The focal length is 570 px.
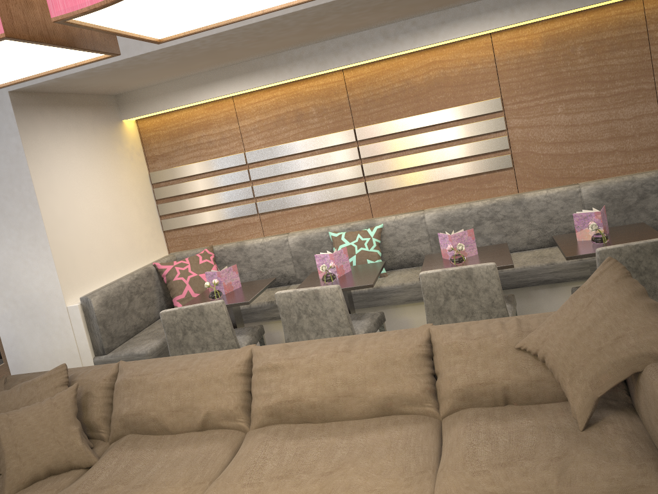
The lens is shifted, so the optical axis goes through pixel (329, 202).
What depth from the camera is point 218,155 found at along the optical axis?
15.0 ft

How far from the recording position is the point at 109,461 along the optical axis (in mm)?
2327

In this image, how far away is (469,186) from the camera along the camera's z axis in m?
4.14

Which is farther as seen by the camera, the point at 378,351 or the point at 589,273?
the point at 589,273

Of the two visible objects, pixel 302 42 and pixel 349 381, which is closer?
pixel 349 381

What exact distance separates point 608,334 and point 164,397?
1778mm

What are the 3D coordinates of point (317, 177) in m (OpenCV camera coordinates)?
(-0.09, -0.19, 4.38)

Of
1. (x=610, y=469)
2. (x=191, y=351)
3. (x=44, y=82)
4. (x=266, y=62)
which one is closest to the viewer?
(x=610, y=469)

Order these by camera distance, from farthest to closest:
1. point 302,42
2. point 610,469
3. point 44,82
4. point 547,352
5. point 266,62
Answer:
point 266,62, point 302,42, point 44,82, point 547,352, point 610,469

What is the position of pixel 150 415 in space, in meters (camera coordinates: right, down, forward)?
(-0.77, 0.92, 2.44)

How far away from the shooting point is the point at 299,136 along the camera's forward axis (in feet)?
14.4

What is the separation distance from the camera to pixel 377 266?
3.58 m

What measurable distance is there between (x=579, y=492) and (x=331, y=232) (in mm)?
2783

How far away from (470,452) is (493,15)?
9.36 ft

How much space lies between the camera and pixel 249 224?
460cm

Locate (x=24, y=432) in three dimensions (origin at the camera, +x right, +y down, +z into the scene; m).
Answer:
(-1.24, 0.94, 2.32)

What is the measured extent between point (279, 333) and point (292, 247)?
649mm

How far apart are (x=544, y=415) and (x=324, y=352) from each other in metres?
0.86

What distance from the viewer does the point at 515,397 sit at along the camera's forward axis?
6.78 ft

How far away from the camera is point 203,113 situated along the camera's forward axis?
4.54 metres

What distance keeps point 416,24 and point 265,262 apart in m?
2.08

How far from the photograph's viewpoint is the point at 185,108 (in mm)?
4566

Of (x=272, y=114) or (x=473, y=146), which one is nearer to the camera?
(x=473, y=146)
